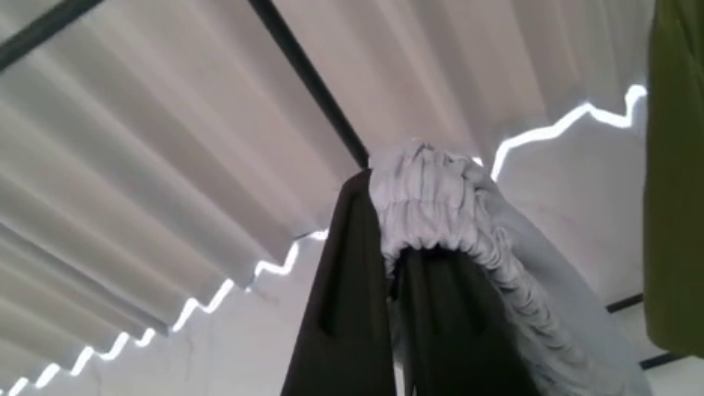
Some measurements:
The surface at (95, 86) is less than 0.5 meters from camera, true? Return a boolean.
False
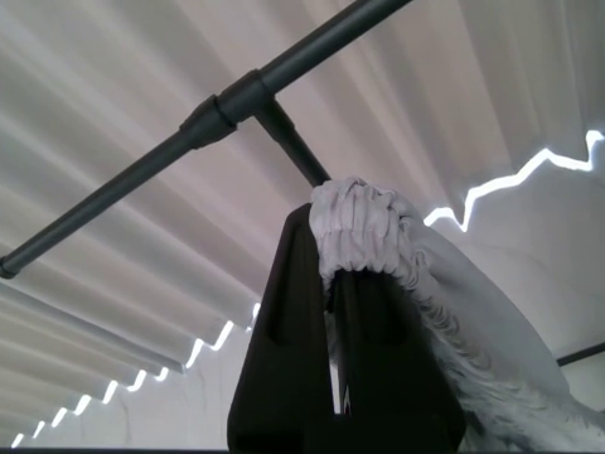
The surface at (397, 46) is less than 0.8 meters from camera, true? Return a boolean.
False
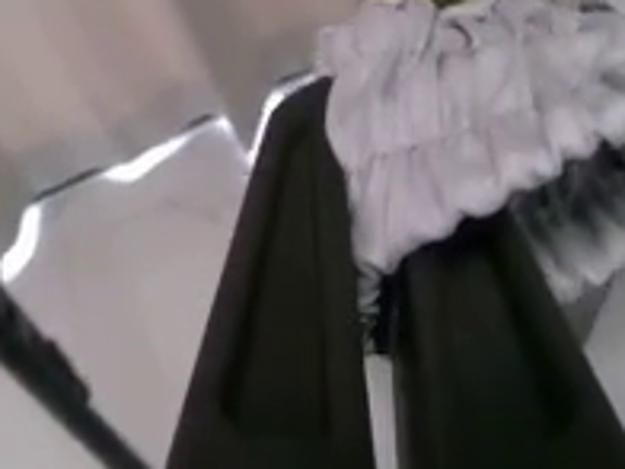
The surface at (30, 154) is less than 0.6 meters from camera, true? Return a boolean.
False
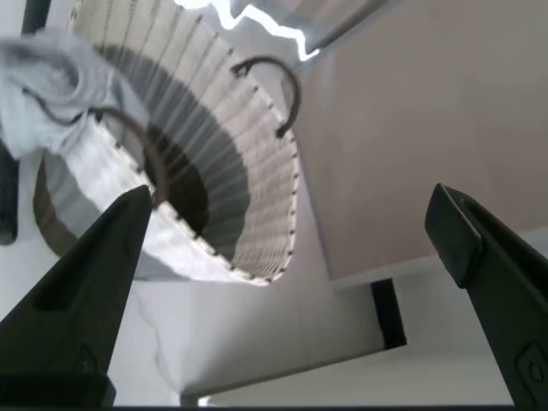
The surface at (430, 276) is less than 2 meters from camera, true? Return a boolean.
True
